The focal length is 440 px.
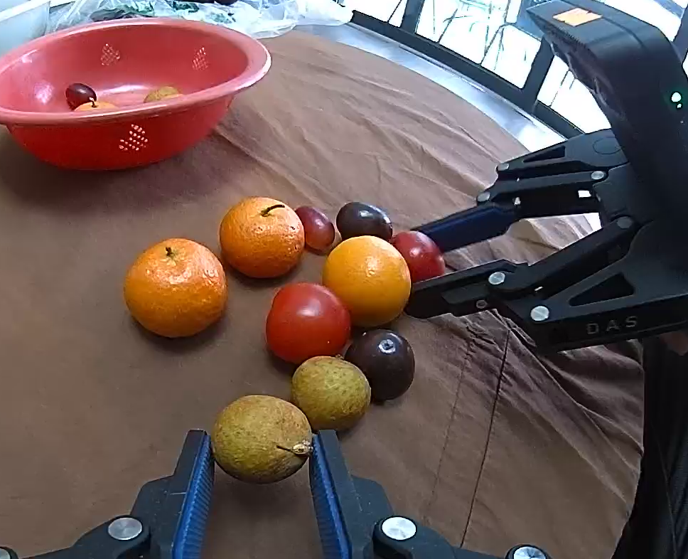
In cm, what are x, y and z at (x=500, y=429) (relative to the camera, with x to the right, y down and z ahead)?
(7.3, 6.4, 18.1)

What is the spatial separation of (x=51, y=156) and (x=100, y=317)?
113mm

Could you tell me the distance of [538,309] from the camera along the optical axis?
0.152 m

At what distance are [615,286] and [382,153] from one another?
0.210m

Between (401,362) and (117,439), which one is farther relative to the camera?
(401,362)

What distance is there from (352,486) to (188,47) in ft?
1.103

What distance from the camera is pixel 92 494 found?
11.9 centimetres

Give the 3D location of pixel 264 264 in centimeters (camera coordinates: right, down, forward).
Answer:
(-3.5, -0.7, 19.2)

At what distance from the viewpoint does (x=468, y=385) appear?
0.634 feet

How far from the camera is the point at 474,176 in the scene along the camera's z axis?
0.332 m

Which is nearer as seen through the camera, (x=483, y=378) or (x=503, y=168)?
(x=483, y=378)

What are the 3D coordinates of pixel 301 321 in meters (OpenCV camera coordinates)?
(-0.016, 0.015, 0.162)

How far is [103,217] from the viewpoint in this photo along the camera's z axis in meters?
0.208

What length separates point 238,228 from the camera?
0.616ft

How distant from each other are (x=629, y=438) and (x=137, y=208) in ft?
0.993

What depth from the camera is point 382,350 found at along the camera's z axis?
0.168 m

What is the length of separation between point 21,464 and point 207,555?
0.077 meters

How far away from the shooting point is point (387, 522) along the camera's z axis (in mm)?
77

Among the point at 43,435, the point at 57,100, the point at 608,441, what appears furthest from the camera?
the point at 57,100

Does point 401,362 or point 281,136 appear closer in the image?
point 401,362

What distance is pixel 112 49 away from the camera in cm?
29.0

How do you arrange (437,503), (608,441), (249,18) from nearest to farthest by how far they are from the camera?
(437,503), (608,441), (249,18)

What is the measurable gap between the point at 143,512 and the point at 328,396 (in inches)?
3.20
